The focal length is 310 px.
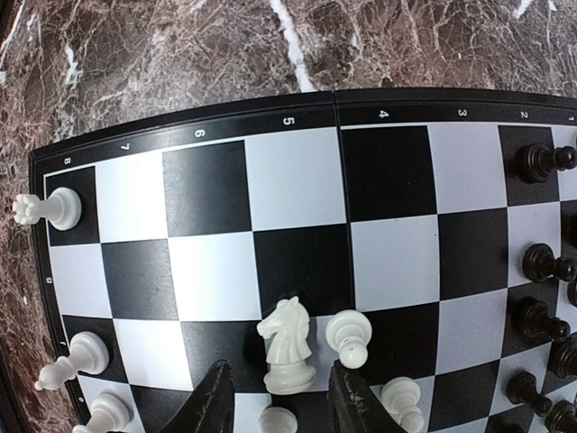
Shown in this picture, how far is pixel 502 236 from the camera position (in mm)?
96

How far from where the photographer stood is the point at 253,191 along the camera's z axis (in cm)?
10.4

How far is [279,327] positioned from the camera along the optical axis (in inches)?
3.80

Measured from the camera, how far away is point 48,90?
0.419 feet

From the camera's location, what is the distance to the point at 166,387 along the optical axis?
0.11 meters

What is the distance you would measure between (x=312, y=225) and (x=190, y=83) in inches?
3.15

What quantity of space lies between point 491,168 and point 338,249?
6.6cm

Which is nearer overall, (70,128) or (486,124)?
(486,124)

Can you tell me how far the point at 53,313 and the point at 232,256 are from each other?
0.313ft

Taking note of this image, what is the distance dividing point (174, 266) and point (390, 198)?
0.262 ft

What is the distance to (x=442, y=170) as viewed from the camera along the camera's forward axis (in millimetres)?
98

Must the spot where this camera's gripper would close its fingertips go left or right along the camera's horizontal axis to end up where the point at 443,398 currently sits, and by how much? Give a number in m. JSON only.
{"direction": "right", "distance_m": 0.066}

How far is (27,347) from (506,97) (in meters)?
0.28

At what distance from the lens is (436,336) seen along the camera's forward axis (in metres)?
0.10

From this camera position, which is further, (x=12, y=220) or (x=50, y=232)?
(x=12, y=220)

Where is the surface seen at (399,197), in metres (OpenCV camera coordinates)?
(0.041, -0.007, 0.100)

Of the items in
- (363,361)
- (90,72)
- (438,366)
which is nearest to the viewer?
(363,361)

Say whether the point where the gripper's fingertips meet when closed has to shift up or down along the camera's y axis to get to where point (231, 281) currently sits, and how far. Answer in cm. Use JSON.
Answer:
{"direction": "up", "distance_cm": 2.9}

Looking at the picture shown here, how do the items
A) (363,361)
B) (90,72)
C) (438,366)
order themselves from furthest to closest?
(90,72) → (438,366) → (363,361)

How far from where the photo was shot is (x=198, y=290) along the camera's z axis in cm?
10.6

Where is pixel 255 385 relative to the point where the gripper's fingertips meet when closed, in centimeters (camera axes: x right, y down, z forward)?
(-1.0, 1.2, 1.2)

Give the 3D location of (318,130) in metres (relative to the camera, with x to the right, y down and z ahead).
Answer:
(0.013, -0.029, 0.101)

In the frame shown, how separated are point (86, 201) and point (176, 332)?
0.06 meters

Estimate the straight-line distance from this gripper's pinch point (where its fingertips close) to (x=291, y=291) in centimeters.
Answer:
2.9

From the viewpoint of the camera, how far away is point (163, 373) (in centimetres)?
10.9

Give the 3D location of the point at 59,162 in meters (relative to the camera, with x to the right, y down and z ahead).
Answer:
(-0.097, -0.024, 0.110)
